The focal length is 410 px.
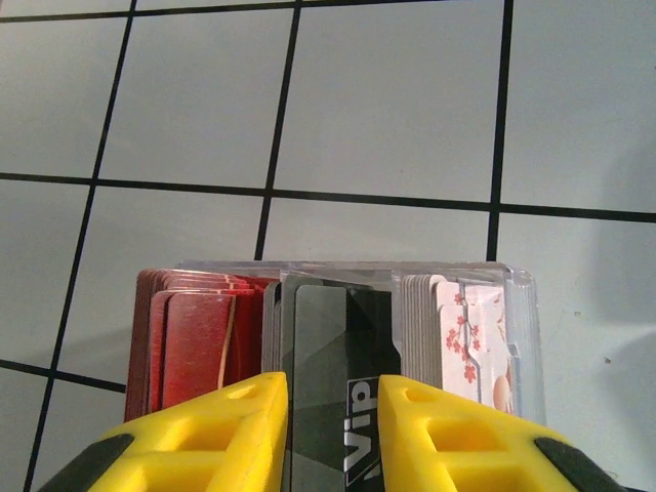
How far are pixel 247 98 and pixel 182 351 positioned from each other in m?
0.140

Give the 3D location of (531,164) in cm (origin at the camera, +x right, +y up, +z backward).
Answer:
(8.5, 3.5, -16.6)

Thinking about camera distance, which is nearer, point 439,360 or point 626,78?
point 439,360

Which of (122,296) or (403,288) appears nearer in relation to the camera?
(403,288)

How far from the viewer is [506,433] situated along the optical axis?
6.4 cm

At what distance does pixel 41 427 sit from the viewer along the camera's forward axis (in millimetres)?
197

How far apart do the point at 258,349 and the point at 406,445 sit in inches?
2.38

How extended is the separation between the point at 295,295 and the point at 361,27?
14.7cm

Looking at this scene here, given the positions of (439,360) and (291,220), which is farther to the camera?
(291,220)

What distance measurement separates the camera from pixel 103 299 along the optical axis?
20.1 centimetres

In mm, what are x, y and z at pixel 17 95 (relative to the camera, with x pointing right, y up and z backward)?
(-182, 90, -237)

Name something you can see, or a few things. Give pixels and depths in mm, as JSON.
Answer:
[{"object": "dark card", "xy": [326, 332], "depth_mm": 116}]

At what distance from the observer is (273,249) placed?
0.608ft

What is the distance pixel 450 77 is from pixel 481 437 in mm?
157

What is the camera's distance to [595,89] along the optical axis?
16.6cm

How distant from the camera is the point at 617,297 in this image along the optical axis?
0.151 metres

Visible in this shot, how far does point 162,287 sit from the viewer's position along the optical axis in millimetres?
109

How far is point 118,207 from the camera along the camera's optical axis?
0.683 feet
